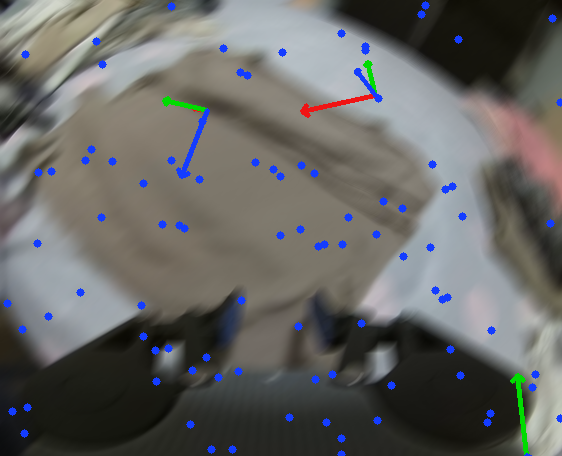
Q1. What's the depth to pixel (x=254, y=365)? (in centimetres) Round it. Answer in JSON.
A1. {"result_cm": 17}

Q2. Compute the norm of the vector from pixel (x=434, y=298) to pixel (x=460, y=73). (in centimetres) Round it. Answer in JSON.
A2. {"result_cm": 249}

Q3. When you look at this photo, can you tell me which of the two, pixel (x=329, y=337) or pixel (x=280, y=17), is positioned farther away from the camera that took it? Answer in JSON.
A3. {"result": "pixel (x=280, y=17)"}

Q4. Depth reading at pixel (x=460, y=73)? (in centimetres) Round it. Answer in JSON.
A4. {"result_cm": 156}

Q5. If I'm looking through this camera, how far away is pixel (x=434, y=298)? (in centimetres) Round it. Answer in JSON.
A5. {"result_cm": 24}

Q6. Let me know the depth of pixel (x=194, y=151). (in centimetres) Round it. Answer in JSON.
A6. {"result_cm": 25}

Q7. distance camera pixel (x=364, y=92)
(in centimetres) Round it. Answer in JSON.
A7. {"result_cm": 47}

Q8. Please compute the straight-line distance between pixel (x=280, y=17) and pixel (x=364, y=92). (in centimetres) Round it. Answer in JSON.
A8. {"result_cm": 64}

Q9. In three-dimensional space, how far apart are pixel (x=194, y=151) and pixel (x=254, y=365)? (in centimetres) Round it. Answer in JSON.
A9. {"result_cm": 21}

